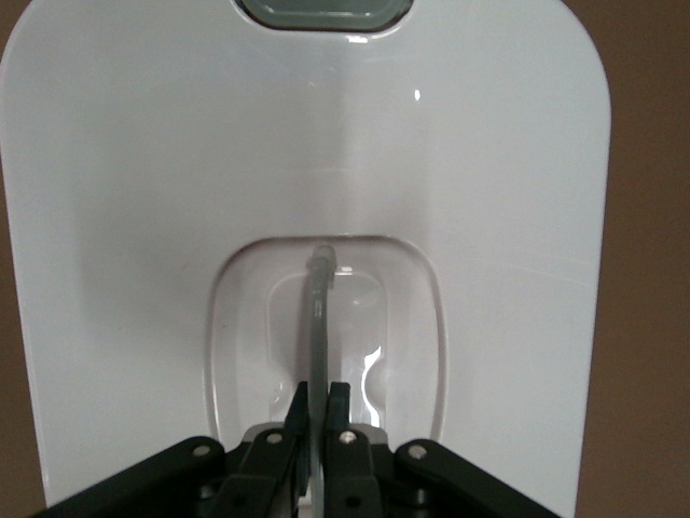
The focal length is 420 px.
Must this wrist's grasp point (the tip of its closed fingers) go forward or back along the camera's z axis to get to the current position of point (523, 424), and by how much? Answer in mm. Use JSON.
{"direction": "forward", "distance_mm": 21}

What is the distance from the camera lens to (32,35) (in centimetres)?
15.3

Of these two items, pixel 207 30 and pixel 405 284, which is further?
pixel 405 284

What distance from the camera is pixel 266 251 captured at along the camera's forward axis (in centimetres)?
16.7

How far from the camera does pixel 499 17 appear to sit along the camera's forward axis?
150 mm

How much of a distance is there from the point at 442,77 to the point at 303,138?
5.7cm

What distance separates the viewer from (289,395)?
7.03 inches

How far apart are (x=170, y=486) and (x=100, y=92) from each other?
0.449 ft

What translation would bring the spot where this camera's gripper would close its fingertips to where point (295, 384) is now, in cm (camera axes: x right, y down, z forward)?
(-1.2, -1.1, 1.3)

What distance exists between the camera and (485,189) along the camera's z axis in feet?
0.547

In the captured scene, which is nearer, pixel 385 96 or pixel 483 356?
pixel 385 96

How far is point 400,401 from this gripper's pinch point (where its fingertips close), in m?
0.038

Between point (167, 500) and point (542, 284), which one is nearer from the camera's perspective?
point (167, 500)

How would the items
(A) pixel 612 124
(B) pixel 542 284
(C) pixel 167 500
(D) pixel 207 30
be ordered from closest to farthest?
(C) pixel 167 500
(D) pixel 207 30
(B) pixel 542 284
(A) pixel 612 124

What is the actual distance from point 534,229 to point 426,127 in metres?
0.060

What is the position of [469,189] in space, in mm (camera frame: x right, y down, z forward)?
(48, -30, 167)

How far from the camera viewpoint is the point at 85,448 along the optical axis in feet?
0.589

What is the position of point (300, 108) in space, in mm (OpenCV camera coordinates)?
(-18, -58, 156)

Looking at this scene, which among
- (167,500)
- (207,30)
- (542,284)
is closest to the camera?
(167,500)

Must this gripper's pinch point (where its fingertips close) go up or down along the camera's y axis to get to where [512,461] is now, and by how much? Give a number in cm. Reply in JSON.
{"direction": "down", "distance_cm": 3.0}

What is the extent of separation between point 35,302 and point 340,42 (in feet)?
0.508

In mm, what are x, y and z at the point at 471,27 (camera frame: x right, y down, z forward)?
(45, -86, 151)

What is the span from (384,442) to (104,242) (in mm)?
129

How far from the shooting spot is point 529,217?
16.9cm

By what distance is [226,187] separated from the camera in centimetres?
16.2

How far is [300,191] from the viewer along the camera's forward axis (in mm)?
163
